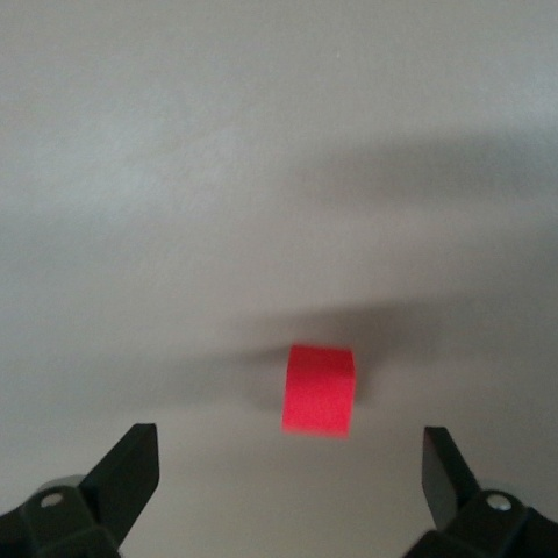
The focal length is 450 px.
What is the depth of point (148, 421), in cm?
25.6
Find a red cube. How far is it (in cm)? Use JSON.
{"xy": [320, 383], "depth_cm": 21.3}
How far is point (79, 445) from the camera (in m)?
0.259
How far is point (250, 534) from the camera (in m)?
0.263
